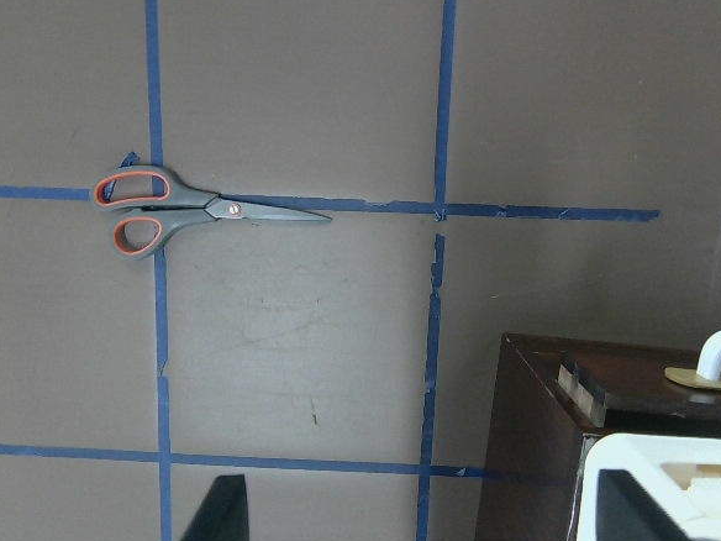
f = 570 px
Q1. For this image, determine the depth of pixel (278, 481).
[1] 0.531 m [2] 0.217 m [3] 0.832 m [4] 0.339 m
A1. [1] 0.531 m

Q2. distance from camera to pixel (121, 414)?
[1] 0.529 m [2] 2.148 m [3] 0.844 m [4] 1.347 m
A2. [1] 0.529 m

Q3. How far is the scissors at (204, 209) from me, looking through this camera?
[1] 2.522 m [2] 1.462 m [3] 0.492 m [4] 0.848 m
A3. [3] 0.492 m

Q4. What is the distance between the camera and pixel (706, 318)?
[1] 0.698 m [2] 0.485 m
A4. [2] 0.485 m

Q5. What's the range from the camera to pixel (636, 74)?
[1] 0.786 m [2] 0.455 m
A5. [2] 0.455 m

